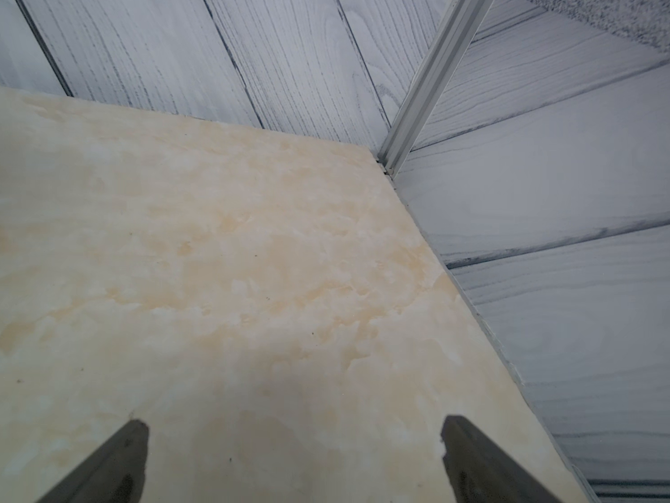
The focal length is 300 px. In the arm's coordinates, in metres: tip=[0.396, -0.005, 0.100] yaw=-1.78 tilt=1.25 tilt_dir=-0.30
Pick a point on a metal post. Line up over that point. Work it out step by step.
Metal post: pixel (442, 62)
Going straight down, the gripper lands at: (249, 477)
Offset right in the image ≈ 0.181 m
Offset up in the image ≈ 0.392 m
Image right, in the arm's axes = (cos(yaw), sin(yaw)) = (cos(-1.78), sin(-1.78)) = (-0.208, -0.978)
Image up, in the arm's axes = (-sin(yaw), cos(yaw)) = (0.978, -0.208)
Move = offset right * image right + offset up * image up = 0.181 * (-0.208, -0.978) + 0.392 * (0.978, -0.208) = (0.346, -0.259) m
New position = tip + move = (0.396, -0.005) + (0.346, -0.259) = (0.742, -0.264) m
Length of the move = sqrt(0.346^2 + (-0.259)^2) = 0.432 m
Lined up to begin with (within 0.02 m)? 0.432 >= 0.02, so no
